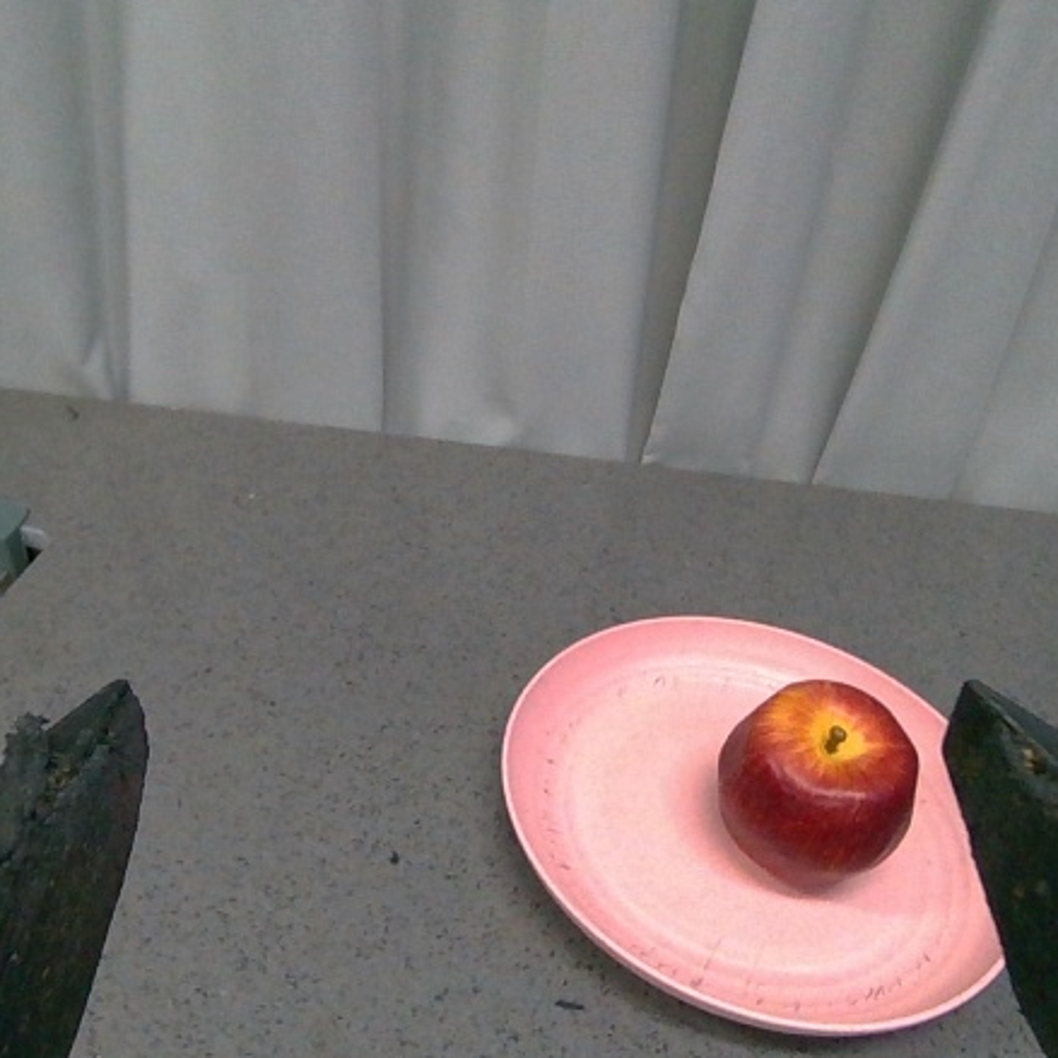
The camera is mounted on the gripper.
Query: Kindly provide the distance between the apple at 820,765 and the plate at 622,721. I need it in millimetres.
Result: 123
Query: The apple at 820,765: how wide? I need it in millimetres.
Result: 84
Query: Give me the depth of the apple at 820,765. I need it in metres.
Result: 0.380
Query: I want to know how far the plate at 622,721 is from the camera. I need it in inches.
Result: 19.2
